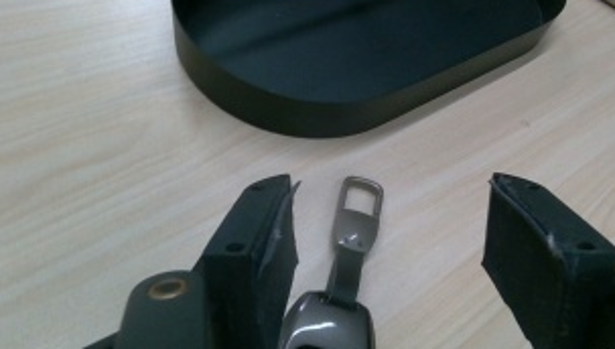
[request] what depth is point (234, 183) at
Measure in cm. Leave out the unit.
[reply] 21.4
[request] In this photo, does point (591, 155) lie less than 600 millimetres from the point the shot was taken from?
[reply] yep
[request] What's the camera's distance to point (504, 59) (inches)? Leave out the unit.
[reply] 11.4
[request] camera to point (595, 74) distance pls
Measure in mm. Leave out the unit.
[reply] 310
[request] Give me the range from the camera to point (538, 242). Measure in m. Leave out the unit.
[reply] 0.075
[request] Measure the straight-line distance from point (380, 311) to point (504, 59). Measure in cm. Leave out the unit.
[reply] 19.9
